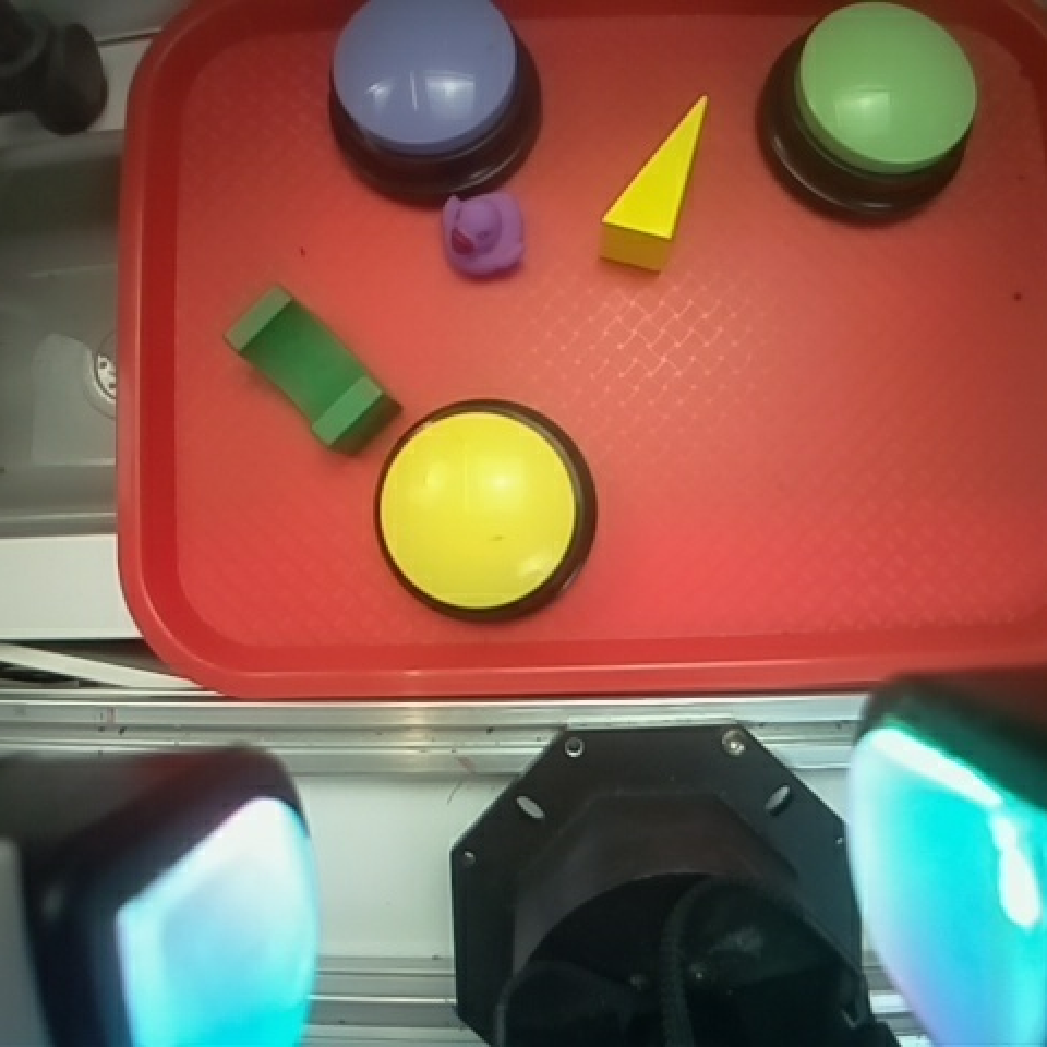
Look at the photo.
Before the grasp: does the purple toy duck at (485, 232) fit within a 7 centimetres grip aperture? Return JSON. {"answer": true}
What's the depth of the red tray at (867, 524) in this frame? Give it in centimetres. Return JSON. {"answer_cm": 28.7}
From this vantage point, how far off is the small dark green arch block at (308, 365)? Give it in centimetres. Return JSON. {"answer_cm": 27.6}
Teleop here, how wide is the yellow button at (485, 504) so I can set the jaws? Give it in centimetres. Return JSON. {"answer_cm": 7.9}
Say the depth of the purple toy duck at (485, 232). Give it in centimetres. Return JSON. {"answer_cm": 26.6}
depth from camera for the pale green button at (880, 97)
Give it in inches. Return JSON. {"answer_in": 10.2}
